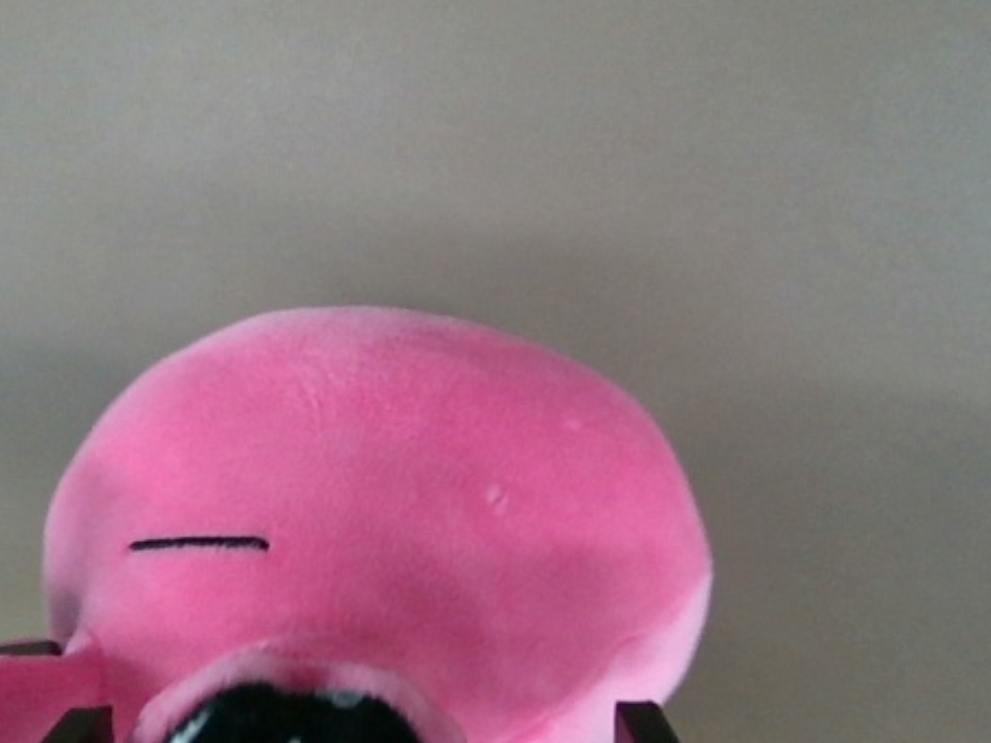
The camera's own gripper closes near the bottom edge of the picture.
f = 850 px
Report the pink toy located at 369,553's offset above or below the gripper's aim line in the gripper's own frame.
up 1.2 inches
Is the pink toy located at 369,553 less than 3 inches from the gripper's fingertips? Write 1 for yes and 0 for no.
1
